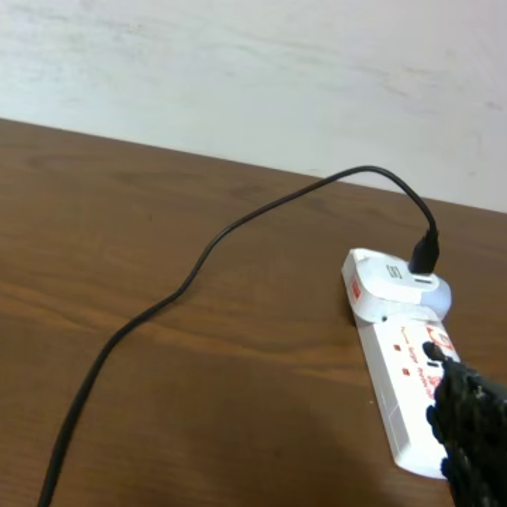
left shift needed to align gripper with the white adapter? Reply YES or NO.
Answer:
NO.
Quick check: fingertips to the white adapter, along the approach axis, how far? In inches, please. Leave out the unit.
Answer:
8.3
